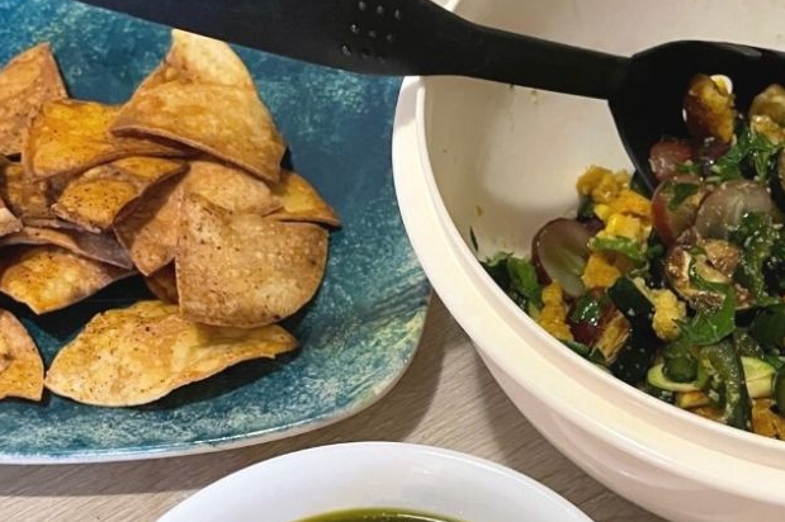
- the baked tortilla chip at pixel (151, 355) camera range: 0.483 metres
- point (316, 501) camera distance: 0.435 metres
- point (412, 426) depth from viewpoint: 0.500 metres
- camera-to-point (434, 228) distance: 0.418 metres
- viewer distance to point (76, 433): 0.474 metres
